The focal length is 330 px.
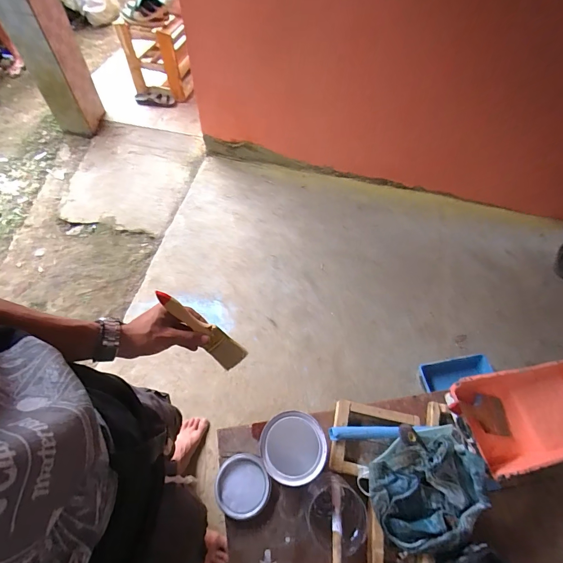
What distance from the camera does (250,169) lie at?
1.715 m

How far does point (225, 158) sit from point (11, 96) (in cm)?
136.2

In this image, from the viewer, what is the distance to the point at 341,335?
50.53 inches

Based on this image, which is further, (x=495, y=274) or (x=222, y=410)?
(x=495, y=274)

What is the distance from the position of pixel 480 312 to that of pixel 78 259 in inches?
68.44

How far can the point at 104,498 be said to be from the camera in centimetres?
29.0

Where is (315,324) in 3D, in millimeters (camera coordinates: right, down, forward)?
(140, 176, 1321)

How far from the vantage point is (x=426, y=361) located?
1.188m

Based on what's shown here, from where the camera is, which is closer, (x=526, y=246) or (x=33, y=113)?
(x=526, y=246)

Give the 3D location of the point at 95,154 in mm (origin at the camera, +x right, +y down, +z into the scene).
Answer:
(-980, -667, 1716)

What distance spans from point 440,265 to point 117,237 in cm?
147.5

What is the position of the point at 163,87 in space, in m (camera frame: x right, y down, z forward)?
(-0.672, -1.109, 1.860)

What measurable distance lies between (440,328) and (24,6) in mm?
2100

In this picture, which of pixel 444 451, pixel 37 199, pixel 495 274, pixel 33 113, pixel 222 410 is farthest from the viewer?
pixel 33 113

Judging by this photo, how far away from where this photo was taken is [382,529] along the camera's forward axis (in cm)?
53.4

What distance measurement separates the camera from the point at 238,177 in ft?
5.597

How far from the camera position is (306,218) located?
62.76 inches

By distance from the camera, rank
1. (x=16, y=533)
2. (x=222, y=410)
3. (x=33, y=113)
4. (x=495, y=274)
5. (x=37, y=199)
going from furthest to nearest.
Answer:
(x=33, y=113)
(x=37, y=199)
(x=495, y=274)
(x=222, y=410)
(x=16, y=533)

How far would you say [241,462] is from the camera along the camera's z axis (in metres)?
0.590

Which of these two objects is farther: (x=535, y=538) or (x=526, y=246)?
(x=526, y=246)

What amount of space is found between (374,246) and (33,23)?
5.720 ft

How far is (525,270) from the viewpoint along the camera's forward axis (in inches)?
57.71

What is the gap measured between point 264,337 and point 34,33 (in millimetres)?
1614
